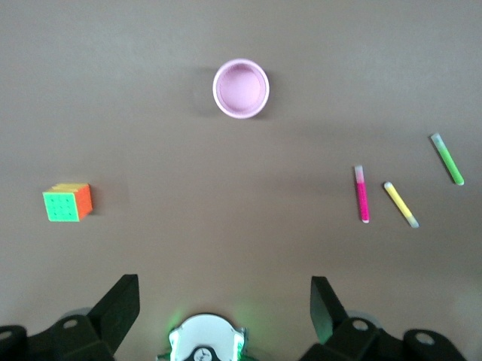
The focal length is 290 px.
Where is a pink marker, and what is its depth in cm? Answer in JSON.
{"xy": [362, 194], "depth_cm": 62.5}
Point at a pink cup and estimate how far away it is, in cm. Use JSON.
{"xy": [239, 89], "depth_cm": 55.3}
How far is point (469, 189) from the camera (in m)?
0.635
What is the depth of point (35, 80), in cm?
54.7
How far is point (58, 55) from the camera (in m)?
0.533
